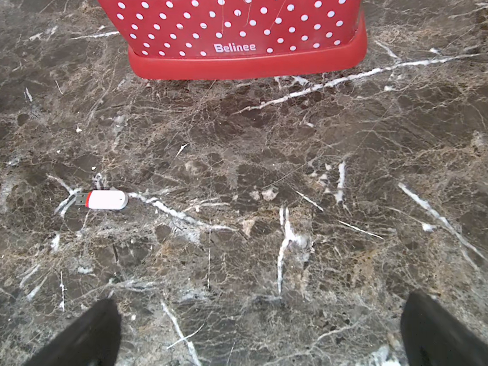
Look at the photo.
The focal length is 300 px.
Is it true that the white usb drive is anywhere but the left half of the image?
(A) no
(B) yes
Answer: A
Suppose the picture is rotated 270 degrees clockwise. Is the white usb drive then in the bottom or top half?
(A) top
(B) bottom
Answer: B
